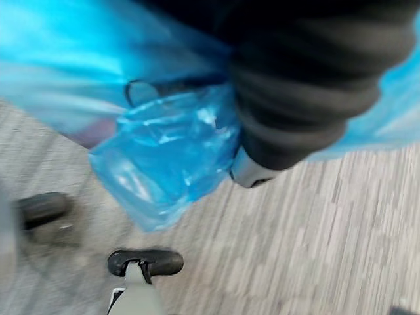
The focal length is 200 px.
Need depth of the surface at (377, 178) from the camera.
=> 114.3 centimetres
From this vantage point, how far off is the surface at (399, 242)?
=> 125.7 centimetres
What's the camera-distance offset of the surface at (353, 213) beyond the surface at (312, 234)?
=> 15.5 centimetres
